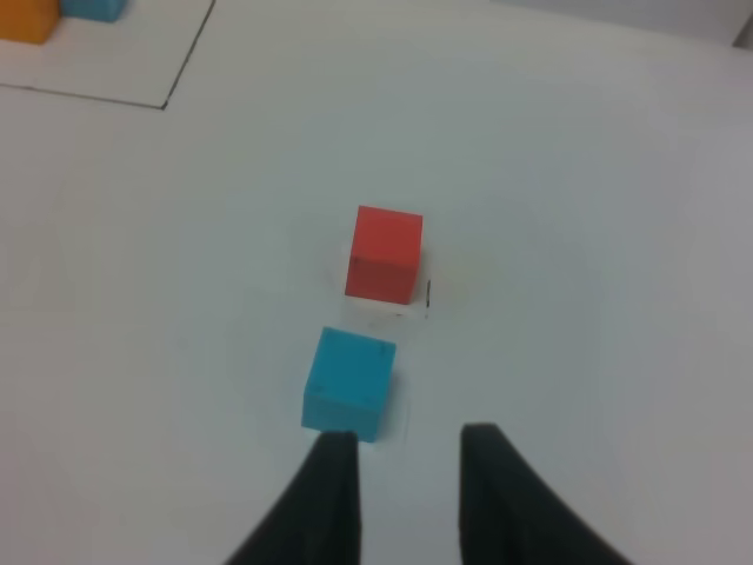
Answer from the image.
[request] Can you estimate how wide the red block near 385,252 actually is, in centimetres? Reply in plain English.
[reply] The true width of the red block near 385,252 is 3.9 centimetres.
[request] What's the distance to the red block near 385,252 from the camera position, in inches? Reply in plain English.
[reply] The range from the camera to the red block near 385,252 is 16.0 inches.
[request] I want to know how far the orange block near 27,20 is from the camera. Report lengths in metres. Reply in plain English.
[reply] The distance between the lens and the orange block near 27,20 is 0.523 metres.
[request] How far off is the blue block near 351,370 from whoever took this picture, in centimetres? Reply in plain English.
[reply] The blue block near 351,370 sits 36.3 centimetres from the camera.
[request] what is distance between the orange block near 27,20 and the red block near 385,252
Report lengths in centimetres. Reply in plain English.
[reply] In the real scene, the orange block near 27,20 and the red block near 385,252 are separated by 33.1 centimetres, point to point.
